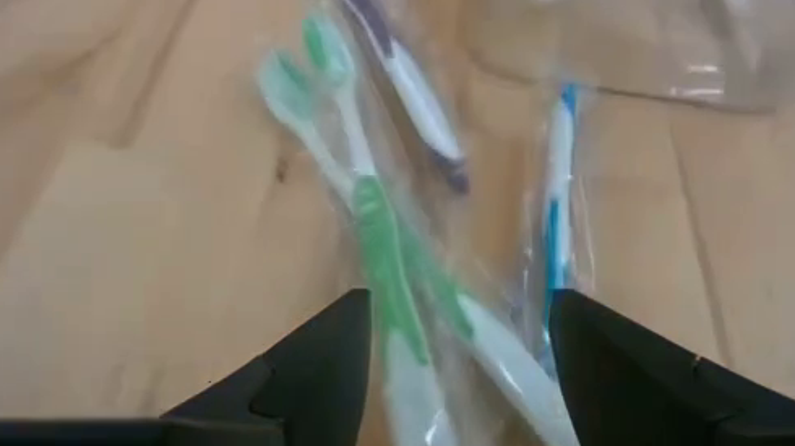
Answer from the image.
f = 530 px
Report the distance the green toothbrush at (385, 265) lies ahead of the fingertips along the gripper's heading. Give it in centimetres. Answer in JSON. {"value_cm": 5.2}
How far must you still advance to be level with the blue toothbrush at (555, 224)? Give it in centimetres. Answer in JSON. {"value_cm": 7.2}
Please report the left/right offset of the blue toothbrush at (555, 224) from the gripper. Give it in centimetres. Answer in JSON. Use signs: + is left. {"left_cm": -3.5}
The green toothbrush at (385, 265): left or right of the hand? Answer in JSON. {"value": "left"}
